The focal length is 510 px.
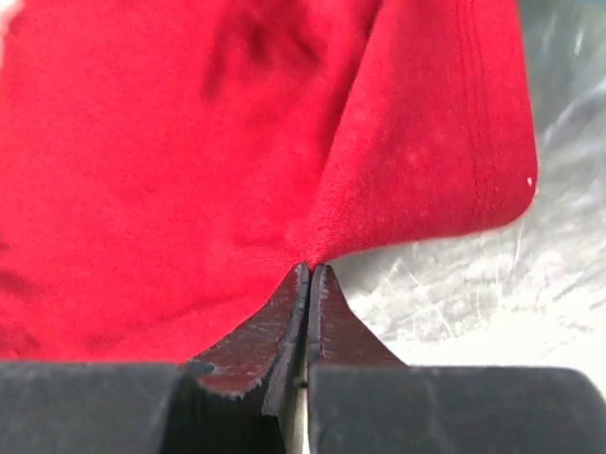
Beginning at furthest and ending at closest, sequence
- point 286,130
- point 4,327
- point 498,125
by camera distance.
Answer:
point 4,327 > point 286,130 > point 498,125

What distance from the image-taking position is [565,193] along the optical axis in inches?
10.22

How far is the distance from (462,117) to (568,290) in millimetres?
108

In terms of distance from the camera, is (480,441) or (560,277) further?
(560,277)

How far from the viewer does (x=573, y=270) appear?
0.258 meters

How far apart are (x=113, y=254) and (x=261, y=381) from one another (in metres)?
0.354

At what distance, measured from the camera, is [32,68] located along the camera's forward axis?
1.414 ft

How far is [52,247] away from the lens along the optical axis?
0.426 m

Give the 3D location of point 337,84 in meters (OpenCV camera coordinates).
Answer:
(0.021, -0.086, 0.299)

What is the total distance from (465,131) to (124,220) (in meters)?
0.265

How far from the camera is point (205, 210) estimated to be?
360mm

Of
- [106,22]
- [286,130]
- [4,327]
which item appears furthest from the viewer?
[4,327]

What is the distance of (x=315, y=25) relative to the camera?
31.3 centimetres

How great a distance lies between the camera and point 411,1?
256 mm

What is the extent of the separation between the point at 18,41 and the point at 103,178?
0.156m

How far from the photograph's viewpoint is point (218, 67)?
35.1 cm

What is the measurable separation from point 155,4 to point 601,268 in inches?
13.65

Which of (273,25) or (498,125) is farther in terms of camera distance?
(273,25)

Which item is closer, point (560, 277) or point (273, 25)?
point (560, 277)

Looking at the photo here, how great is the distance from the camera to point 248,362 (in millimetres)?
80

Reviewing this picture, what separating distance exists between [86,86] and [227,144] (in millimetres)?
142

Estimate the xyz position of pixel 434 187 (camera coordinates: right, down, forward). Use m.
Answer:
(0.063, -0.019, 0.237)

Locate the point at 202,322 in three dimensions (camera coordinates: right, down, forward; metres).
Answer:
(-0.069, 0.066, 0.356)
